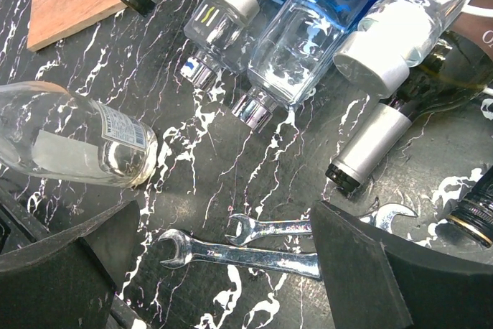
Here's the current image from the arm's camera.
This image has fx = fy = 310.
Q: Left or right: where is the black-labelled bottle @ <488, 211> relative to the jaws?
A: right
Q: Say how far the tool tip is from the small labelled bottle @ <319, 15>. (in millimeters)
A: 186
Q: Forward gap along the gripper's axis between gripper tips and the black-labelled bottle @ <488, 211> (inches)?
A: 0.6
